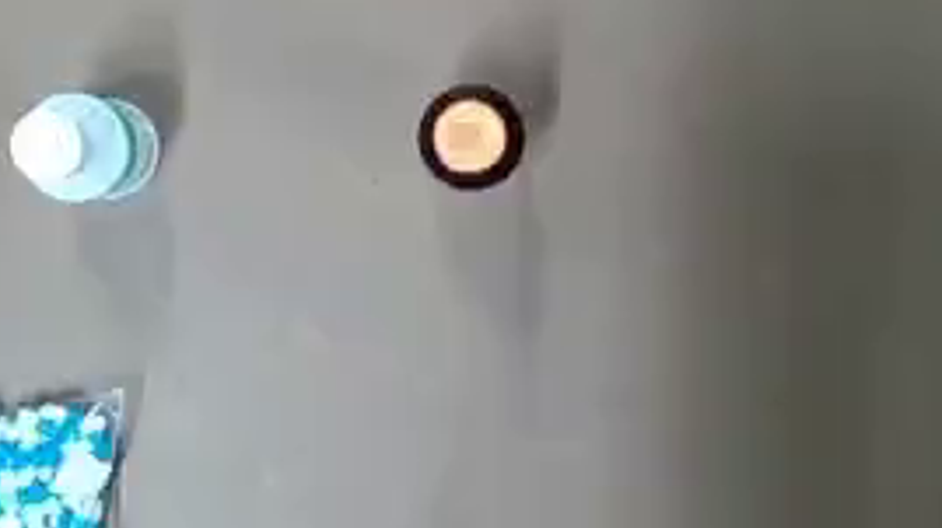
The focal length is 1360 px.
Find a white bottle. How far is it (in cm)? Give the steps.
Position in the image: (82, 148)
Edges: (85, 96), (85, 201)
Size in pixels = 201 − 96 = 105 px
True size ≈ 4.4 cm
Depth = focal length × true size / size in pixels = 1360 × 4.4 / 105 = 57.0 cm
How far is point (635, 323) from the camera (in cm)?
64.6
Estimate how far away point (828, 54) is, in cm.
63.5
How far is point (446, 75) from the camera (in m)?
0.637
